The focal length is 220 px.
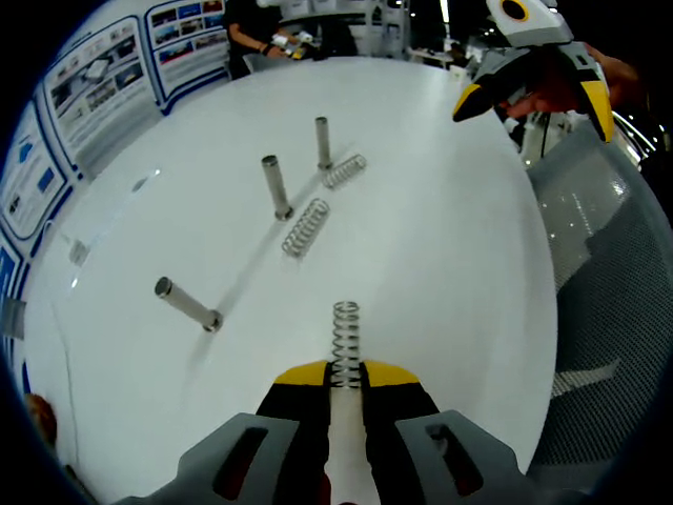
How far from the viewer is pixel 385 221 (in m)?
0.180

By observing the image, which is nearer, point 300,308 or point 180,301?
point 180,301

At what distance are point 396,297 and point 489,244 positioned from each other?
10.3 cm

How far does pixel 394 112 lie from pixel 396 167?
0.640 ft

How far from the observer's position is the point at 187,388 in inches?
4.18

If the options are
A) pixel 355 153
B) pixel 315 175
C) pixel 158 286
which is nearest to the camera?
pixel 158 286

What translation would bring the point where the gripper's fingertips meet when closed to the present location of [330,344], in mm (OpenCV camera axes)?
(-10, -6, 12)

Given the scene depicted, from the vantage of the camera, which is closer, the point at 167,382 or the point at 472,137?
the point at 167,382

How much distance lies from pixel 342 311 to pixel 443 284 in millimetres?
74

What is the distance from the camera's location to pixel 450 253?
0.161m

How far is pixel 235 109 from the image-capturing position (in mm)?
401

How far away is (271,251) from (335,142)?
0.579 feet

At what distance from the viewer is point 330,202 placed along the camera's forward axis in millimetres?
194

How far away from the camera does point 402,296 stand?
0.143 meters

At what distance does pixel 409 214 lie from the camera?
18.4cm

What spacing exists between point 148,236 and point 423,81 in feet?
2.781

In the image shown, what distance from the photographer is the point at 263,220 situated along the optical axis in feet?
0.607

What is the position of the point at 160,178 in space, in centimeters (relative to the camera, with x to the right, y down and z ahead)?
(-29.1, -12.8, 25.6)

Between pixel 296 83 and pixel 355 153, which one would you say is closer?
pixel 355 153

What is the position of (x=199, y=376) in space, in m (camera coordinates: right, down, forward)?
(-0.095, 0.080, 0.112)

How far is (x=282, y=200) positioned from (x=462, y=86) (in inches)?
35.98

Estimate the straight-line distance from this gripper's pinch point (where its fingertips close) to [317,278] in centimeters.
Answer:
6.1

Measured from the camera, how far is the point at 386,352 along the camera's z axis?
12.3cm

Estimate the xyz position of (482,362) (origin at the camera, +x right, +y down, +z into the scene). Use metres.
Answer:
(0.093, 0.069, 0.113)

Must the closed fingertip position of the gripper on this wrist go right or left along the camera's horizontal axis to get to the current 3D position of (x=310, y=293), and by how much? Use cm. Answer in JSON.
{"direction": "left", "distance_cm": 2.3}

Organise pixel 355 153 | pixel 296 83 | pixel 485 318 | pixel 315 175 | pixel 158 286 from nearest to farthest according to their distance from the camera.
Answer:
pixel 158 286 → pixel 485 318 → pixel 315 175 → pixel 355 153 → pixel 296 83

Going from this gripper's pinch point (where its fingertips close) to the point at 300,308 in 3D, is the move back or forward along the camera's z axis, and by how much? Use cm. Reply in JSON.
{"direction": "forward", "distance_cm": 2.5}
